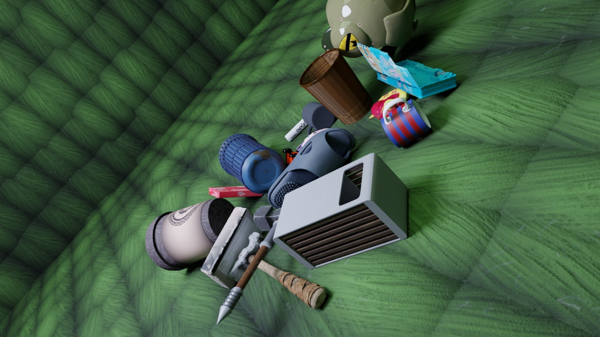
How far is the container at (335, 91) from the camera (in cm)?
113.2
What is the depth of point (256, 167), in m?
1.183
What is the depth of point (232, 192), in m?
1.228
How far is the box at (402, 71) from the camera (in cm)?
99.7
